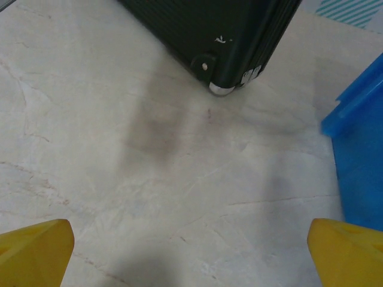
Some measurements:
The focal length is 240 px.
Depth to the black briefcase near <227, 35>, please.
Approx. 161mm.

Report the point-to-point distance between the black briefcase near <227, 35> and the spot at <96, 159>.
Approx. 126mm.

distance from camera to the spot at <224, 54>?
Approx. 172mm.

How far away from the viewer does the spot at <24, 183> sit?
Approx. 147mm.

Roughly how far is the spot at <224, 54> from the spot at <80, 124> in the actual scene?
Approx. 120mm.

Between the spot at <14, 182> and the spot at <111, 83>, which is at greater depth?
The spot at <111, 83>.

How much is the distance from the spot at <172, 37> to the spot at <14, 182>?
Approx. 164mm.

